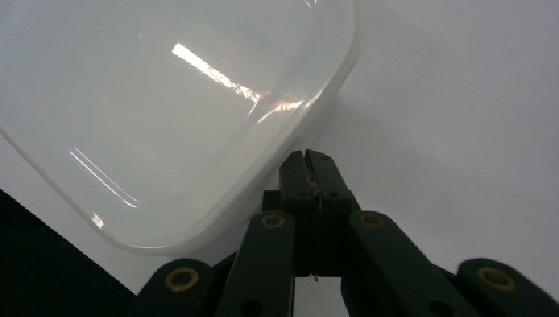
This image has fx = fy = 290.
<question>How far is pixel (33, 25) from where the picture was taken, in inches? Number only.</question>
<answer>7.2</answer>
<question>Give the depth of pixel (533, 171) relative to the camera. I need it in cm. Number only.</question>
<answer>13.7</answer>
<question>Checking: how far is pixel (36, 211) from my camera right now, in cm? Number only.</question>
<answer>16.7</answer>
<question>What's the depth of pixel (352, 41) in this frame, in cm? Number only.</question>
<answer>14.8</answer>
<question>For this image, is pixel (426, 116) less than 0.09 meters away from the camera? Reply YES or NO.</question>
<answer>NO.</answer>
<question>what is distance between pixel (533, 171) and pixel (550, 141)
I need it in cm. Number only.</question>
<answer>1.7</answer>
